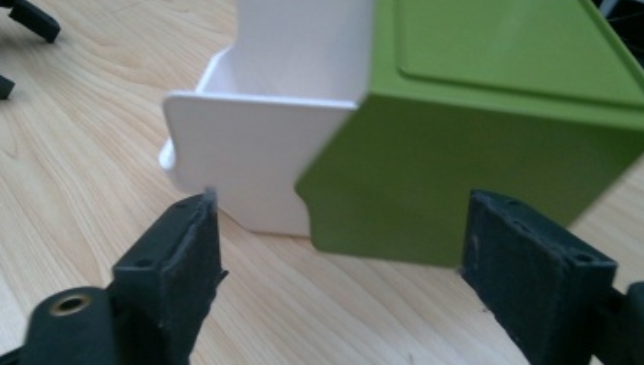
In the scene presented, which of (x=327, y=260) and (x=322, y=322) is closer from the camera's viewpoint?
(x=322, y=322)

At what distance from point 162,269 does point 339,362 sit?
0.17 m

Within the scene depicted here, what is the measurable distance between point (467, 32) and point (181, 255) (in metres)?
0.18

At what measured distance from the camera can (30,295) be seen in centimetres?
21.7

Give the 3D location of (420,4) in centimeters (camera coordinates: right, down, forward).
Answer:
(5.2, -9.5, 20.6)

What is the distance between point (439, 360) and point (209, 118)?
7.03 inches

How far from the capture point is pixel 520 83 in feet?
0.54

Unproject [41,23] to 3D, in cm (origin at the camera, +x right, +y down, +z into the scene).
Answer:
(-27.9, -15.8, 37.0)

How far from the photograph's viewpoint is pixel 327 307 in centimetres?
22.7

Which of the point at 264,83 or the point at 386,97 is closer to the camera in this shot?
the point at 386,97

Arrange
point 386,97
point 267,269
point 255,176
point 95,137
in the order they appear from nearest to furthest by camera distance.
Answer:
point 386,97
point 255,176
point 267,269
point 95,137

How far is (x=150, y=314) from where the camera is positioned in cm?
6.5

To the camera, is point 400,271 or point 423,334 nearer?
point 423,334

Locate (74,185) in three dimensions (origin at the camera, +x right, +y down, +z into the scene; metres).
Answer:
(-0.180, 0.002, 0.271)

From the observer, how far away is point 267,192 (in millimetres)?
216

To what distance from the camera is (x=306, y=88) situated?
31.3cm

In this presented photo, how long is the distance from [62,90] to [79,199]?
0.14 metres

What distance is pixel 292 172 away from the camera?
0.20 meters

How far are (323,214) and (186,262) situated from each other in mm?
150

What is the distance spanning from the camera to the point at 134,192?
0.27 m

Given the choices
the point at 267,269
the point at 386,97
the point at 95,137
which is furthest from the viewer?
the point at 95,137

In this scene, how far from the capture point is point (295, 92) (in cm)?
31.6

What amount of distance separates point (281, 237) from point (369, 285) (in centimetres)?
6.5
